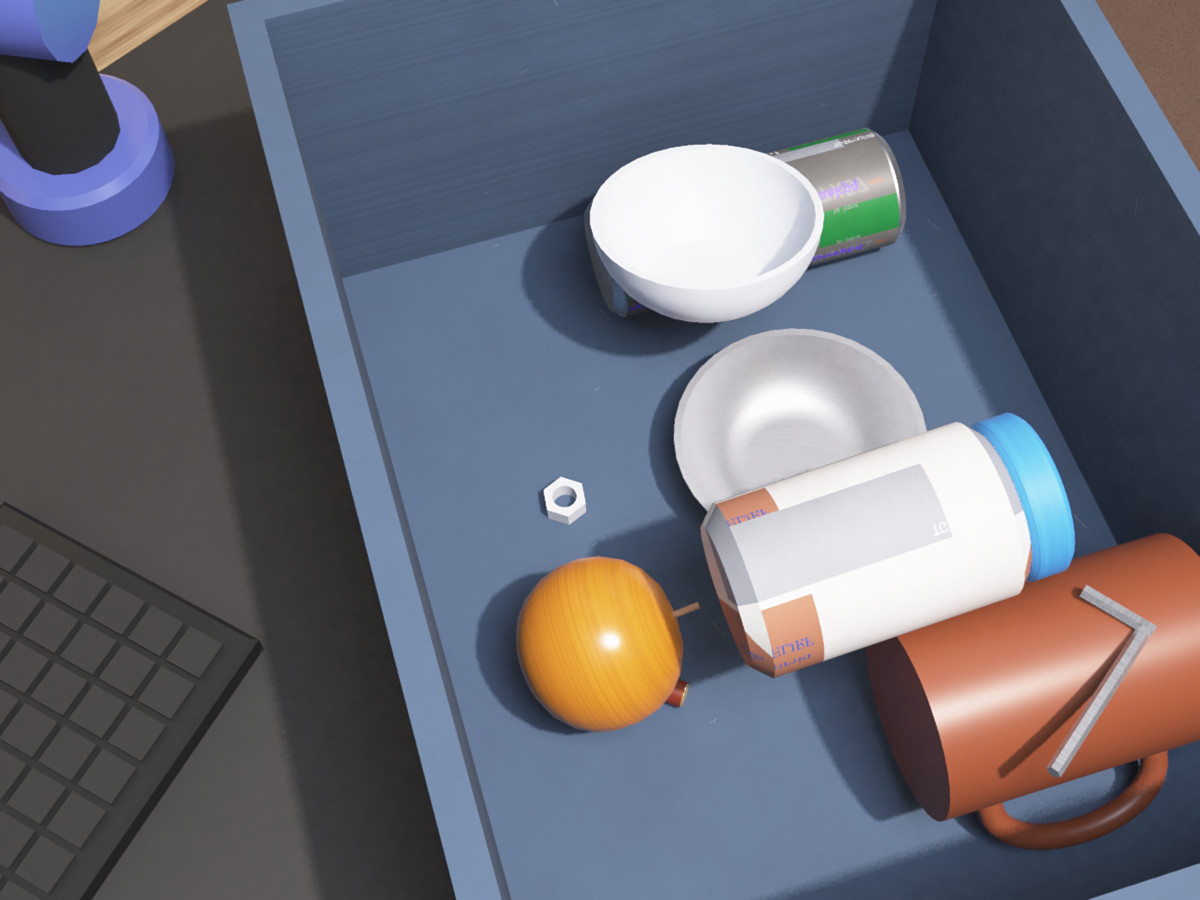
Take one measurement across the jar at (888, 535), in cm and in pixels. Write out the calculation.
Real size ≈ 6.1 cm
Opposite edges: (861, 453), (919, 628)
Size in the image = √((919 − 861)² + (628 − 453)²) = 184 px
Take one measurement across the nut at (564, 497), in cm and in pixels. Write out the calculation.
Real size ≈ 2.1 cm
Opposite edges: (561, 477), (569, 524)
Size in the image = √((569 − 561)² + (524 − 477)²) = 48 px
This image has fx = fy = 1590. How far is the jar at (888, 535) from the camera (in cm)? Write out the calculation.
Distance from the camera = focal length × real size / size in the image = 1590 × 6.1 / 184 = 52.7 cm
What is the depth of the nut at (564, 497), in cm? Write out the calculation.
Distance from the camera = focal length × real size / size in the image = 1590 × 2.1 / 48 = 69.6 cm
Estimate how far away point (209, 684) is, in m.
0.626
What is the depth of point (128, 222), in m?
0.737
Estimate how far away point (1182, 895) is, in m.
0.426
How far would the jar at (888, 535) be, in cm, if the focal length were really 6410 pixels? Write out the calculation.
Distance from the camera = focal length × real size / size in the image = 6410 × 6.1 / 184 = 212.5 cm
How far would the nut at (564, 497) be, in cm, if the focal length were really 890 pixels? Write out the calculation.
Distance from the camera = focal length × real size / size in the image = 890 × 2.1 / 48 = 38.9 cm
